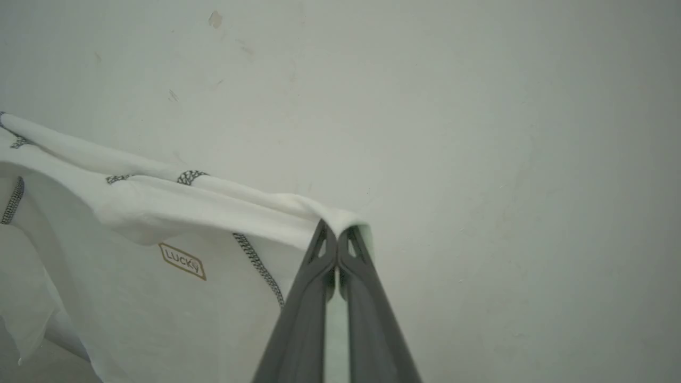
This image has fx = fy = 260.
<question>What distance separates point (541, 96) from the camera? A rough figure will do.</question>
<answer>Approximately 22 cm</answer>
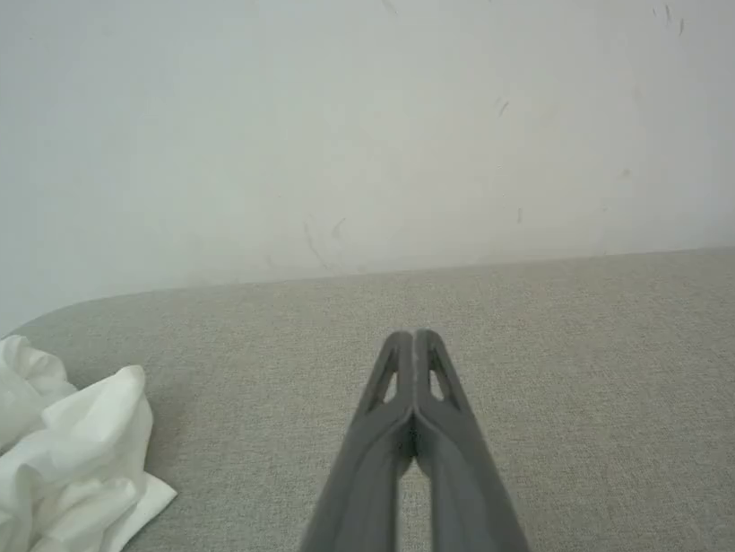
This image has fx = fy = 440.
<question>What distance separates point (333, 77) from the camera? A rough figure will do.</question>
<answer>Approximately 47 cm</answer>
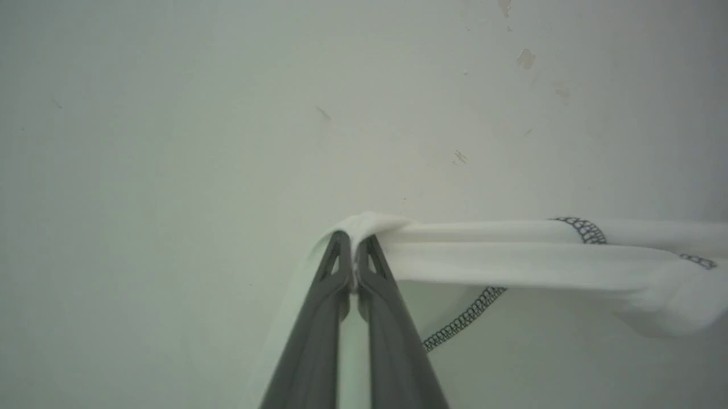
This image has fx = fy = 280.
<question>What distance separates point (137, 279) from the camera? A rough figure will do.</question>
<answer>Approximately 23 cm</answer>
